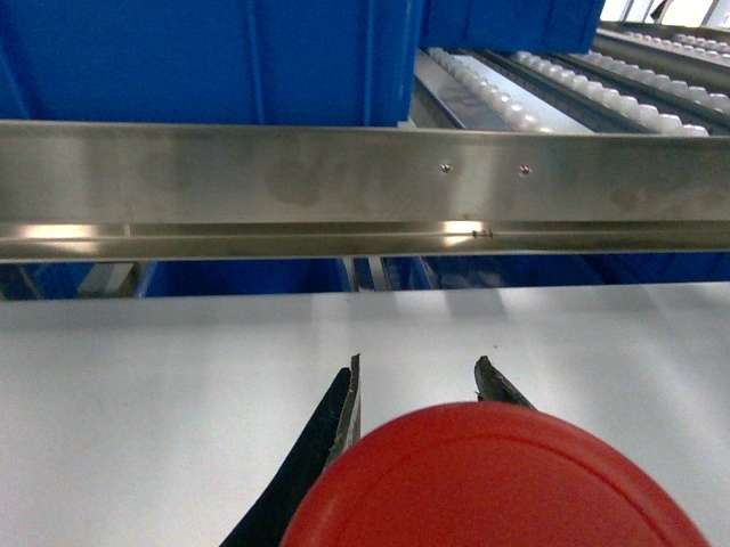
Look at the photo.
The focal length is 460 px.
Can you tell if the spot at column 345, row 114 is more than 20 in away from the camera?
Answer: no
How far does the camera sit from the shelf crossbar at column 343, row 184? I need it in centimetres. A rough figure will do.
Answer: 31
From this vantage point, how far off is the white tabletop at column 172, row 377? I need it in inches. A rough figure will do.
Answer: 14
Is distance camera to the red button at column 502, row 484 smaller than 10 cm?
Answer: yes
